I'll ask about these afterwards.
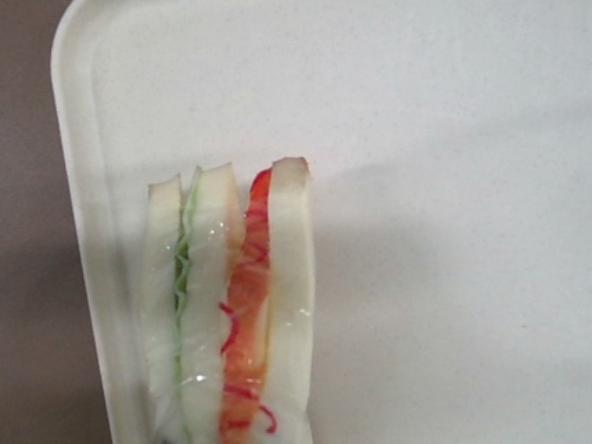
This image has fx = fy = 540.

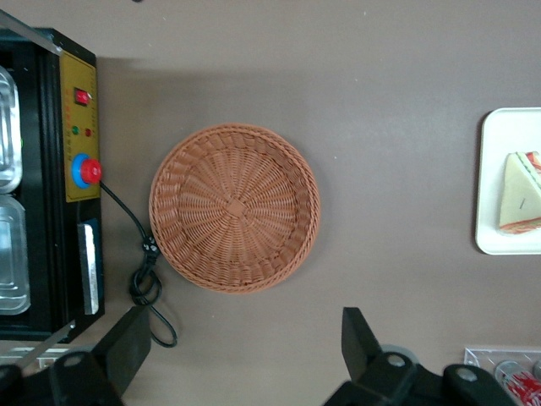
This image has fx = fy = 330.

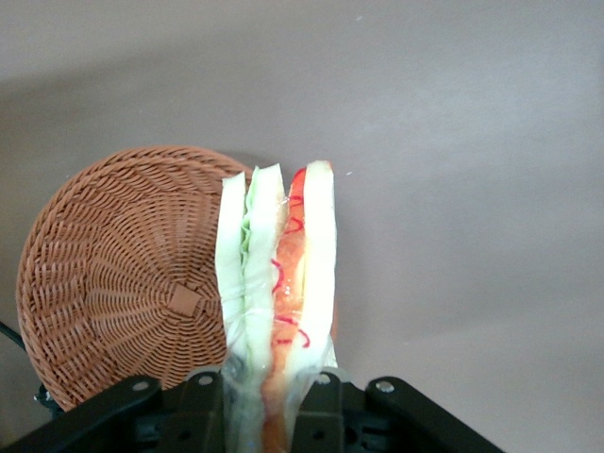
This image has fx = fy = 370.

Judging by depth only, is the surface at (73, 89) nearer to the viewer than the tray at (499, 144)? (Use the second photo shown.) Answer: Yes.
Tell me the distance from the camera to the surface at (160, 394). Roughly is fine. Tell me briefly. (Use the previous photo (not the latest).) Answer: Looks like 66 centimeters.
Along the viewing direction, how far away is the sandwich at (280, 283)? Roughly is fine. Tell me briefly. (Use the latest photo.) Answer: Roughly 14 centimeters from the viewpoint.
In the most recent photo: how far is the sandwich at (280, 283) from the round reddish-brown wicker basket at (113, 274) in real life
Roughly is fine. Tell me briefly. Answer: Straight line: 29 centimeters.
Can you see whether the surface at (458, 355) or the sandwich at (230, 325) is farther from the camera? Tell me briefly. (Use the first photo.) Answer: The surface at (458, 355) is further.
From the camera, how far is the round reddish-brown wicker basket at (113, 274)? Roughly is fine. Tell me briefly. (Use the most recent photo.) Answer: Roughly 36 centimeters.
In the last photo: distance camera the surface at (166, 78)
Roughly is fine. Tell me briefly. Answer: Maybe 35 centimeters.
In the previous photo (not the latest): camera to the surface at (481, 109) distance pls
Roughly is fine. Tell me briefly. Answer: The surface at (481, 109) sits about 58 centimeters away.
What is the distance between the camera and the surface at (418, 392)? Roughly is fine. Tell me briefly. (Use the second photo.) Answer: About 10 centimeters from the camera.
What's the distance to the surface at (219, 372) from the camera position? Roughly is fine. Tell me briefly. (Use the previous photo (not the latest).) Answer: 66 centimeters, roughly.
